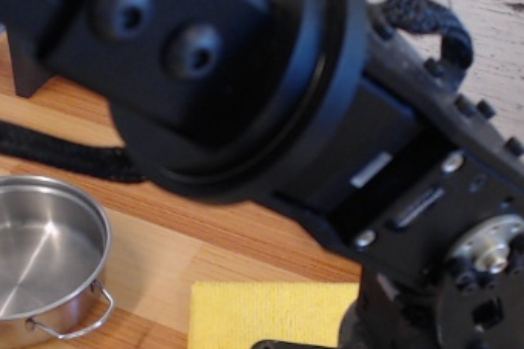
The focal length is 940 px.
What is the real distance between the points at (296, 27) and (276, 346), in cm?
18.6
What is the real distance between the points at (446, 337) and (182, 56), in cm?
11.0
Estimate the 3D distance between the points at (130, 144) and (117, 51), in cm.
2.7
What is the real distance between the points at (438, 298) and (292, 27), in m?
0.108
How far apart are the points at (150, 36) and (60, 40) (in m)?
0.013
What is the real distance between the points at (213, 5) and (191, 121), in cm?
1.9
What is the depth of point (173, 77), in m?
0.136
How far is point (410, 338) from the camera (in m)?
0.231
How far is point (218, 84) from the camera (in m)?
0.141
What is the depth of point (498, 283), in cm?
20.7
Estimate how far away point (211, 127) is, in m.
0.142
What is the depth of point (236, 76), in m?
0.141
